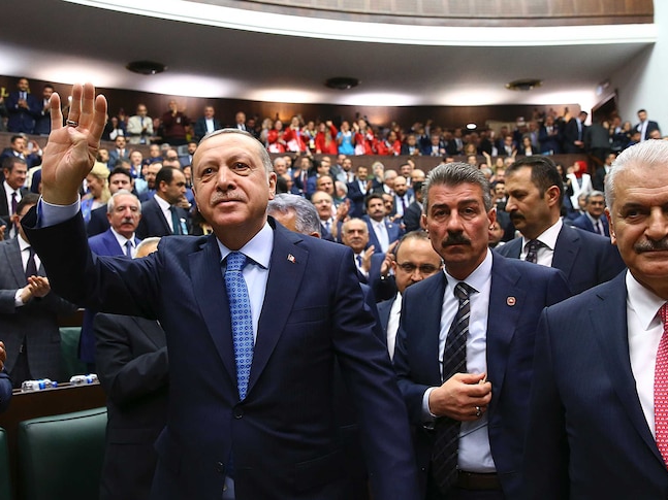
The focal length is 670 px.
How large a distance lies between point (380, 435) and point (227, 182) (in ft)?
1.90

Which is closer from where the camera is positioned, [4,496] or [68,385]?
[4,496]

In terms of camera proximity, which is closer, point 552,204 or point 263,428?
point 263,428

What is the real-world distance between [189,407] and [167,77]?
11584 millimetres

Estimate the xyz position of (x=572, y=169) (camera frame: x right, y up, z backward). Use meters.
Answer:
(3.82, 1.29, -10.99)

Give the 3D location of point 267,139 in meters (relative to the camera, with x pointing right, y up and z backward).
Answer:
(-1.11, 1.86, -11.20)

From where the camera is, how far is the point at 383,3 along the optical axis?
435 inches

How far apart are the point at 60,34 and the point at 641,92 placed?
30.9 ft

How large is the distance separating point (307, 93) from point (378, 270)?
32.9 ft

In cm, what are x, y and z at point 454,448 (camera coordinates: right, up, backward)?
(27, -45, -153)

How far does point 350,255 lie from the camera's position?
1408 mm

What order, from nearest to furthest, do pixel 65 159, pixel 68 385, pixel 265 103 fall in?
1. pixel 65 159
2. pixel 68 385
3. pixel 265 103

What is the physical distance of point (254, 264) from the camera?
55.1 inches

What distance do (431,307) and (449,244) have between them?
16cm

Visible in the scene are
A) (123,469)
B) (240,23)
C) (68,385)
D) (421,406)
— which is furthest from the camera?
(240,23)

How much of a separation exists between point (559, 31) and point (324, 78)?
4.14m

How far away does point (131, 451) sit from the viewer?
187 centimetres

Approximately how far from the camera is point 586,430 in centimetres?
117

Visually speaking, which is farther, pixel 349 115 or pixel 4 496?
pixel 349 115

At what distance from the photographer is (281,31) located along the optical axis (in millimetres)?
10274

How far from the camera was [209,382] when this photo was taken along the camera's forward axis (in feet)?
4.18

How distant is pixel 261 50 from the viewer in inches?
431

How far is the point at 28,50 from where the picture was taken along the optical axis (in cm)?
1022
